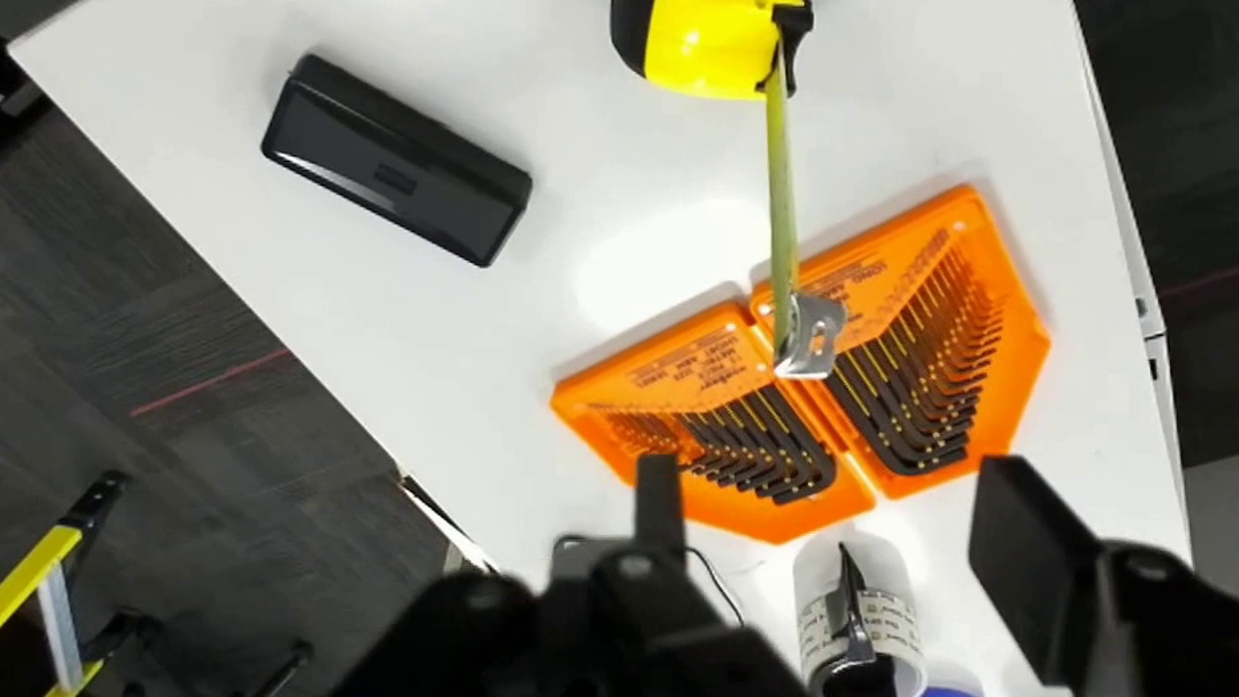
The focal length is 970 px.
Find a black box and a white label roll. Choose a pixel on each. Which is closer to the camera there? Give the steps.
Black box: at (394, 161), depth ≈ 46.5 cm
White label roll: at (860, 625), depth ≈ 61.9 cm
Comparison: 46.5 < 61.9
Closer to the camera: black box
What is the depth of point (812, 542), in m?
0.672
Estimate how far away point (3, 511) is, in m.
2.303
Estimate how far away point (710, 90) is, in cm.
38.5
